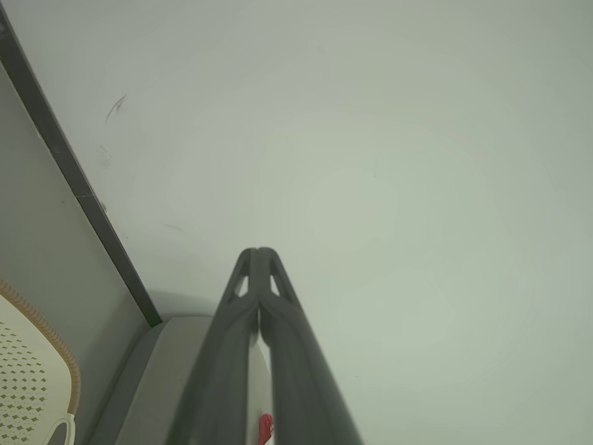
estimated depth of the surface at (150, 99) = 47.9 centimeters
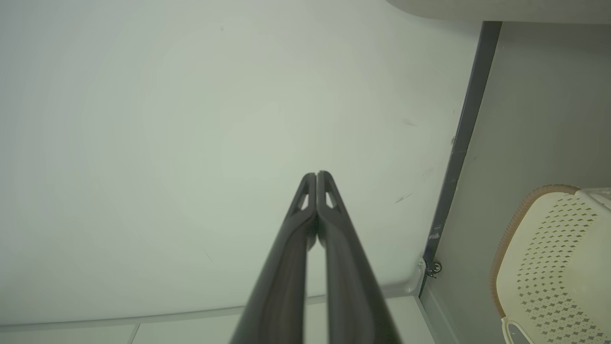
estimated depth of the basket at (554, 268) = 39.3 centimeters
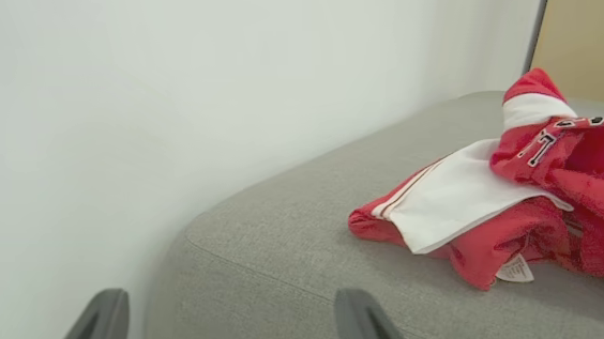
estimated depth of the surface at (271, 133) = 70.6 centimeters
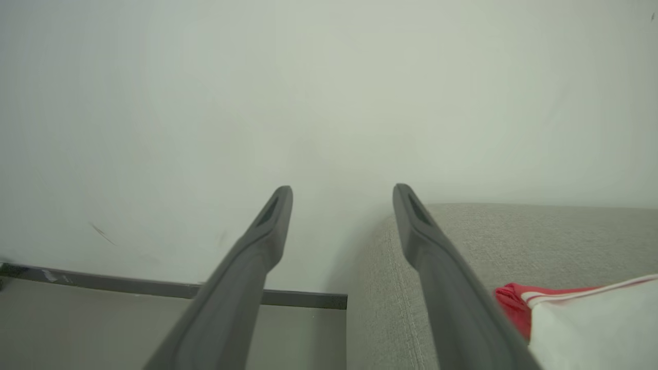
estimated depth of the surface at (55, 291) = 55.6 centimeters
